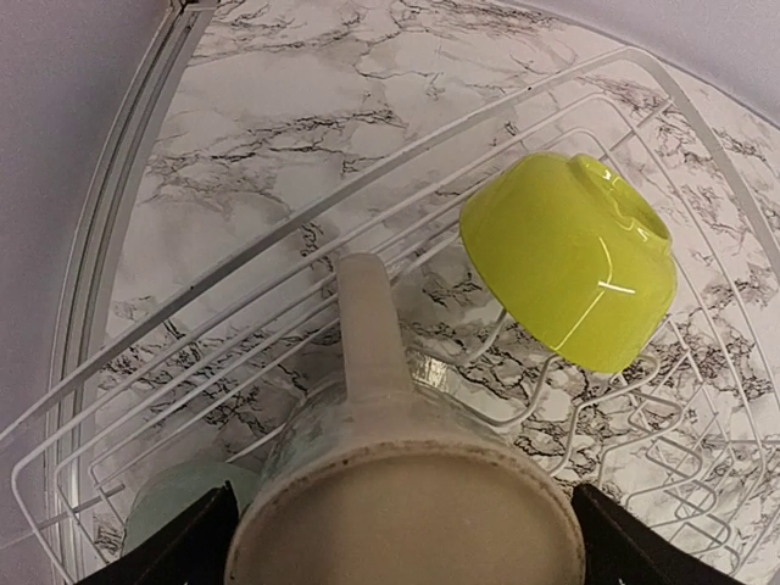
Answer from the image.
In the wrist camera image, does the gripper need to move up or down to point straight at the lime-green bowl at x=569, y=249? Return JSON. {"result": "up"}
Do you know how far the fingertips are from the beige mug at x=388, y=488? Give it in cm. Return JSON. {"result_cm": 2.8}
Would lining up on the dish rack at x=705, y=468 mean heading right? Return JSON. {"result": true}
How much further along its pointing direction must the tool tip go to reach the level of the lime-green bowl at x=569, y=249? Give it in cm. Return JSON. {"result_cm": 7.3}
